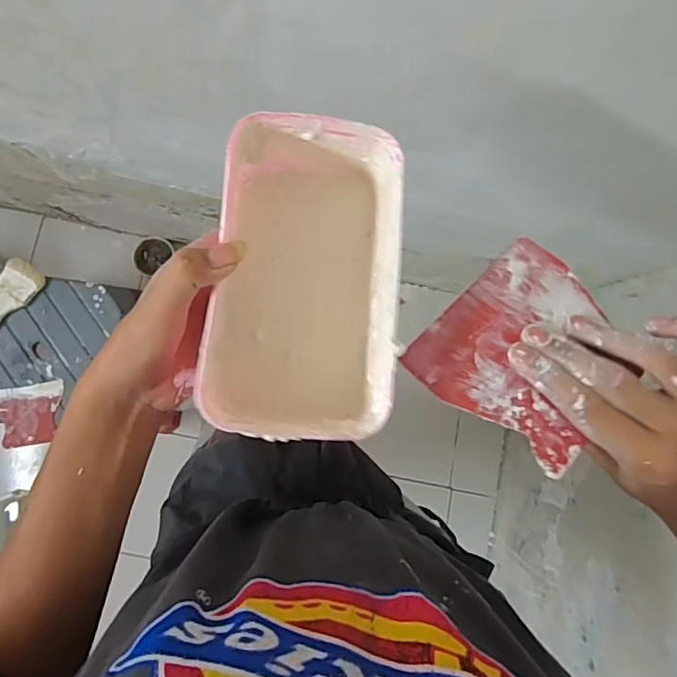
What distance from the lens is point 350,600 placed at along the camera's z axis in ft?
0.92

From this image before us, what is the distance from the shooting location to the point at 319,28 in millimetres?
408

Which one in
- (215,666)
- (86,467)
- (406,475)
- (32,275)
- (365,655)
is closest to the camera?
(215,666)

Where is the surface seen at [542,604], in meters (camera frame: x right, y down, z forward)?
(0.401, 0.520, 1.146)

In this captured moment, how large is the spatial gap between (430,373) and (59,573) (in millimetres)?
255

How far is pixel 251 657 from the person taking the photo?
0.23m

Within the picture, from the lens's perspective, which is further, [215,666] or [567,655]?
[567,655]

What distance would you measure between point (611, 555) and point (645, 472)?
803 millimetres

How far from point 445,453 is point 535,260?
116.3 cm

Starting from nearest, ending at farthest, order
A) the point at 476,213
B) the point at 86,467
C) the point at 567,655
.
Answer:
the point at 86,467 < the point at 476,213 < the point at 567,655

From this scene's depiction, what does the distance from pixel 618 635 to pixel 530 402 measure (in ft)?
2.75

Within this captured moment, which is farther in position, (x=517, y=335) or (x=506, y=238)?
(x=506, y=238)

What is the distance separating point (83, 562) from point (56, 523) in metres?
0.04

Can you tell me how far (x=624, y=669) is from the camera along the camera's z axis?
91.8 centimetres

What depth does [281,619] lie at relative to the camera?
256mm

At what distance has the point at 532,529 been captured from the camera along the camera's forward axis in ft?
4.08

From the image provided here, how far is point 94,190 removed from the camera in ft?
3.35

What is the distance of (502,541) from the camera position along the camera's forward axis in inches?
55.28

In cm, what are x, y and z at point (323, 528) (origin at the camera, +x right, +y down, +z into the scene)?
(-1.2, 12.5, 36.9)

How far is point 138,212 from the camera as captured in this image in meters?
1.17

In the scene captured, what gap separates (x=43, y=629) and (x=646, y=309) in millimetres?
997

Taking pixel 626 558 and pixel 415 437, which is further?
pixel 415 437

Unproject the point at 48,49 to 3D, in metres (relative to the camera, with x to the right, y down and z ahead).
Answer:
(-0.308, -0.307, 0.502)
